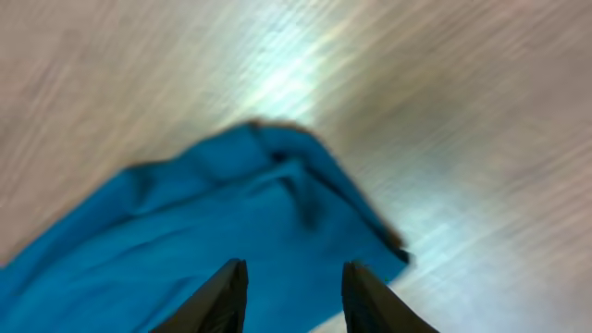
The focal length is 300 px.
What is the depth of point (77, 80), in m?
0.221
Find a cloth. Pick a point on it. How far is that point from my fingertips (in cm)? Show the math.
Where the fingertips would meet: pixel (292, 275), depth: about 9.5 cm
Cloth: pixel (253, 199), depth: about 21.9 cm
Forward = object depth - fingertip depth = 21.9 - 9.5 = 12.4 cm
Right of the fingertips: about -2.9 cm
Down from the fingertips: about -1.0 cm
Straight-line distance = sqrt(forward^2 + right^2 + down^2) = sqrt(12.4^2 + (-2.9)^2 + (-1.0)^2) = 12.8 cm
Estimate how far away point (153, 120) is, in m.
0.224
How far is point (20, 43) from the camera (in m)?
0.217
